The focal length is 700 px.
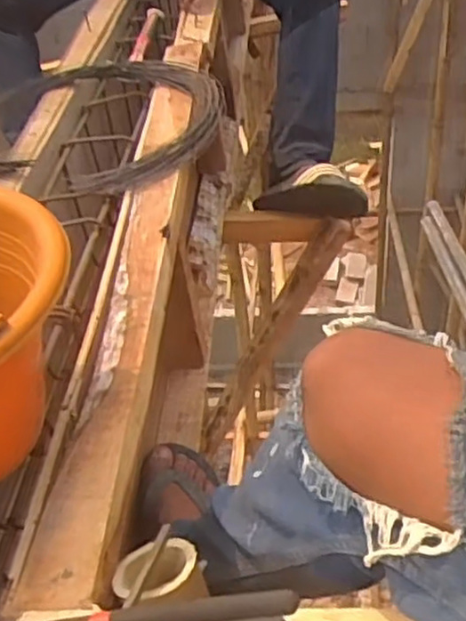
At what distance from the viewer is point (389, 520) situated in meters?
0.394

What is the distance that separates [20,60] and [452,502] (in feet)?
4.034

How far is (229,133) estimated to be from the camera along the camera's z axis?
4.603 ft

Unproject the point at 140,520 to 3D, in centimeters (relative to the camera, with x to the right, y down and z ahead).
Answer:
(-10.2, 23.2, 78.9)

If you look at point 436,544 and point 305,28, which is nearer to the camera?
point 436,544

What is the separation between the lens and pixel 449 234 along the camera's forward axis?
483mm

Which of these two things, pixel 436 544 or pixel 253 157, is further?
pixel 253 157

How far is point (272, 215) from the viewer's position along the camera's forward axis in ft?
4.266

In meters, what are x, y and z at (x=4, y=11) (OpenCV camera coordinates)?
(-0.421, -0.553, 1.274)

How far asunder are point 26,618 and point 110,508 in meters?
0.094

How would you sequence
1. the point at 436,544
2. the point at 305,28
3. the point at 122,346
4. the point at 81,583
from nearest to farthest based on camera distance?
the point at 436,544 < the point at 81,583 < the point at 122,346 < the point at 305,28

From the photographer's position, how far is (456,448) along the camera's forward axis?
14.42 inches

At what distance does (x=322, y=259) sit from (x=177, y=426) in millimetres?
549

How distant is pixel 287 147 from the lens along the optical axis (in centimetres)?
129.8

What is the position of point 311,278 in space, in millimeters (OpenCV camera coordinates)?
(154, -62, 1368)

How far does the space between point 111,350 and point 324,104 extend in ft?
2.661

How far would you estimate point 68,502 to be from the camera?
544mm

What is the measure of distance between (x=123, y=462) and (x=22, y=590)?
0.117m

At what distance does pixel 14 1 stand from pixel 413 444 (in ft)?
3.945

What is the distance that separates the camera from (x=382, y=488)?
1.308ft

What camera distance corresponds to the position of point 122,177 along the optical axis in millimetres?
844

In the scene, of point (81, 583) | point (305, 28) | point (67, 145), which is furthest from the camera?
point (305, 28)

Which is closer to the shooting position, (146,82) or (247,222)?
(146,82)
